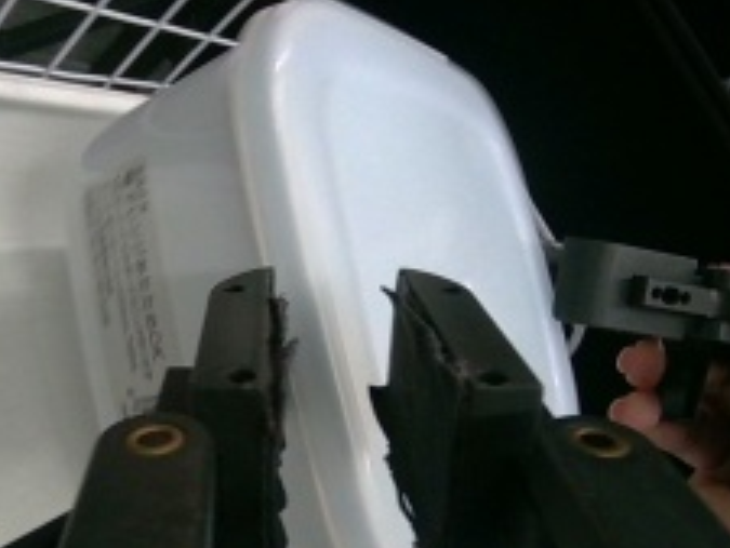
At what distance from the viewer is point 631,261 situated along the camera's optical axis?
0.677ft

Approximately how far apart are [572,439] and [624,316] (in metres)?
0.14

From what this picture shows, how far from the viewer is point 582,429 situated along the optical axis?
0.258 feet

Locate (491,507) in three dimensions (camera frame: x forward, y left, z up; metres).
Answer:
(0.083, -0.014, -0.027)

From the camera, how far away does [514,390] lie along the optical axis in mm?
80

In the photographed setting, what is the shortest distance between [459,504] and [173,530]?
0.04m

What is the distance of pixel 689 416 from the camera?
0.812 ft

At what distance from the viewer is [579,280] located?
0.672 feet

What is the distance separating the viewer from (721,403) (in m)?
0.26

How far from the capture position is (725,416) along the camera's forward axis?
0.26 metres

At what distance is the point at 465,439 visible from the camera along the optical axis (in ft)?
0.26

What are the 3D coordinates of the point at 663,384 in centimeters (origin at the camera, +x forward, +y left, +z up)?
(25.0, -9.9, -3.7)

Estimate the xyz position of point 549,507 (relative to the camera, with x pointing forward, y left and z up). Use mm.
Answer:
(70, -18, -23)

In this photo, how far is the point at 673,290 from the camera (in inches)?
8.22
